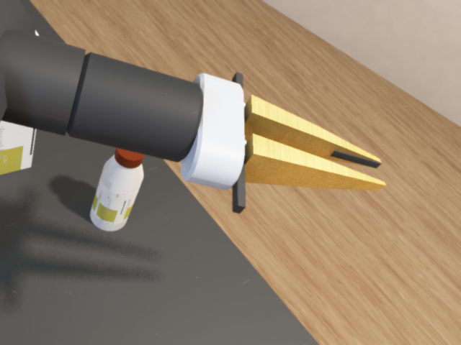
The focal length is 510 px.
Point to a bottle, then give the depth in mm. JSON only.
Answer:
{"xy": [117, 190], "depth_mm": 542}

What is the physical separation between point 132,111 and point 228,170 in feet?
0.23

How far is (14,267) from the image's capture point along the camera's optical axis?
0.53 m

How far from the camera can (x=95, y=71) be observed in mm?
304

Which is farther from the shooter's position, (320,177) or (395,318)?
(395,318)

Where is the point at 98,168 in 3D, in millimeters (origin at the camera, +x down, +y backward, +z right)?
(-5, -651, -170)

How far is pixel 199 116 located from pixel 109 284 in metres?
0.30

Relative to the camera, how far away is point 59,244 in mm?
563

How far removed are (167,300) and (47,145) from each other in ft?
0.83

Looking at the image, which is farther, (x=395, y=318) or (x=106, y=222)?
(x=395, y=318)

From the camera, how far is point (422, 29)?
2.38 m

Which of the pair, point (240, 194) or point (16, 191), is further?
point (16, 191)

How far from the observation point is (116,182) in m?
0.54

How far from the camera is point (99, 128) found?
310 mm

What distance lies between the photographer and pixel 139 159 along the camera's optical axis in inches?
20.59

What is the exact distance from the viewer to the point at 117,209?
0.57 metres

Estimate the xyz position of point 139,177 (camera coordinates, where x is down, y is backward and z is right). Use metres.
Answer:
(0.006, -0.546, -0.098)

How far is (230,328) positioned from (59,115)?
1.176ft
